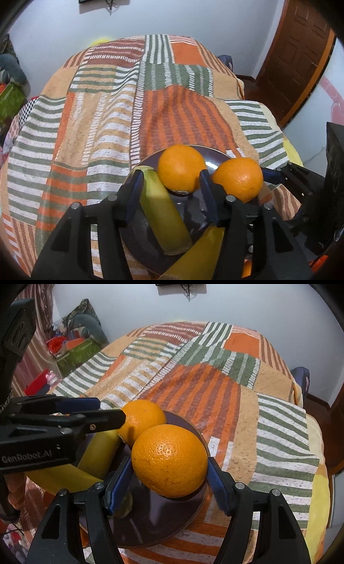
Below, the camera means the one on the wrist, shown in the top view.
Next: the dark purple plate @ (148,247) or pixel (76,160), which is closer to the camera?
dark purple plate @ (148,247)

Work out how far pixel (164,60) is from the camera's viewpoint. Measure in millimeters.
353

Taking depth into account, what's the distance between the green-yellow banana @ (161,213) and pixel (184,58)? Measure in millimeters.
433

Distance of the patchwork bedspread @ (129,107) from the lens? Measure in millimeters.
236

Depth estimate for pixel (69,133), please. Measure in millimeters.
186

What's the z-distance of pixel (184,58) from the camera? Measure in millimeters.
379

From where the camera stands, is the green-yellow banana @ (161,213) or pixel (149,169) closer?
green-yellow banana @ (161,213)

